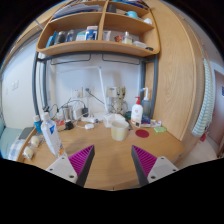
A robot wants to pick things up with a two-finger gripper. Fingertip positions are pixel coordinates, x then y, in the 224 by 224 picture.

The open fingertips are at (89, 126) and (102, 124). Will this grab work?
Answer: No

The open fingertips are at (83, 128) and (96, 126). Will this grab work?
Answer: Yes

